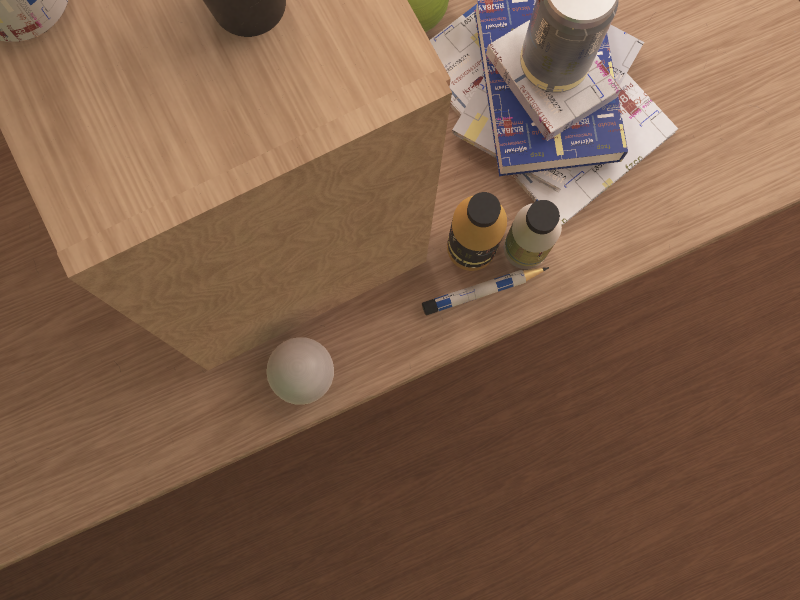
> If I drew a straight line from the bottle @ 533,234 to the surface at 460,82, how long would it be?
about 22.4 cm
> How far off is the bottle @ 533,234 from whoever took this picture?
about 94.3 cm
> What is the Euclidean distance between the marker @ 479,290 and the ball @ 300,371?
about 20.6 cm
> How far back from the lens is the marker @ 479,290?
about 102.7 cm
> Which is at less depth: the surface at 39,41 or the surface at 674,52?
the surface at 39,41
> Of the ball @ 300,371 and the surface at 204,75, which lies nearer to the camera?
the surface at 204,75
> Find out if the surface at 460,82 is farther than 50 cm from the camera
yes
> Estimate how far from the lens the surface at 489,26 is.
about 103.7 cm
